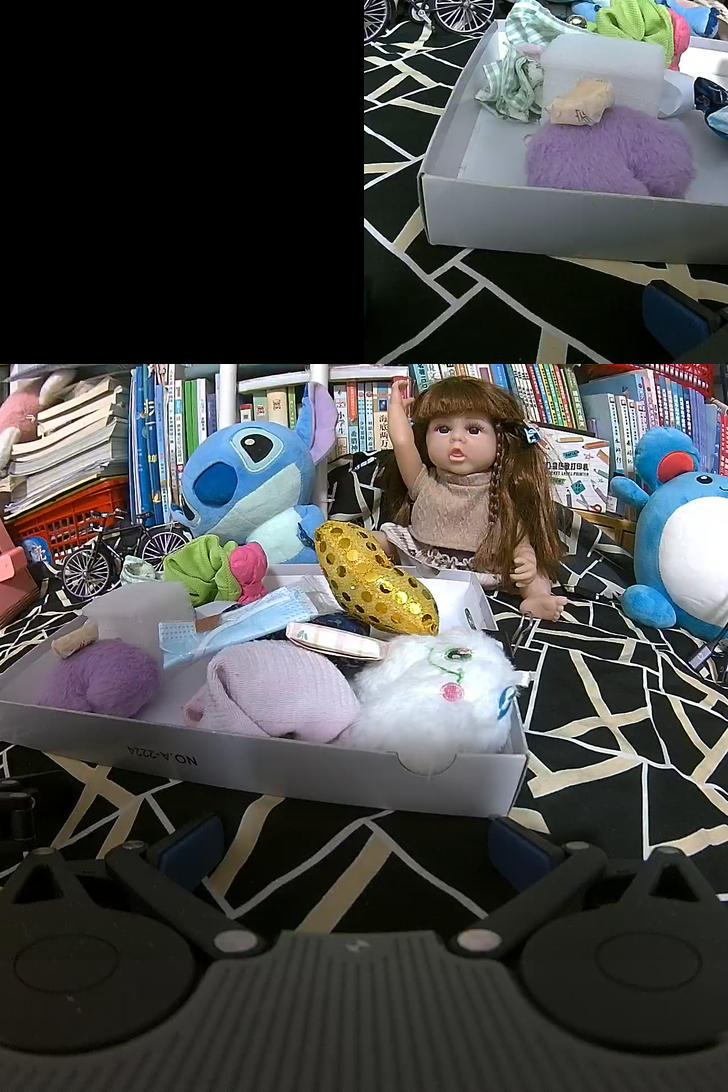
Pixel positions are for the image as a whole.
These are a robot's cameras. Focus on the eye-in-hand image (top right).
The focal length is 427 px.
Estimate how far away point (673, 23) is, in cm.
25.2
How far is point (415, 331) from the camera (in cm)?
14.4
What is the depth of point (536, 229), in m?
0.165
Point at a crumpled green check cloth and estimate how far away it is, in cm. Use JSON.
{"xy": [512, 85], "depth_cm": 24.4}
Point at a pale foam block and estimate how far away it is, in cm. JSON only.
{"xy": [603, 67], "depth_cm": 20.1}
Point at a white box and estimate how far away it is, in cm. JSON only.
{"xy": [652, 224], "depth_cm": 15.6}
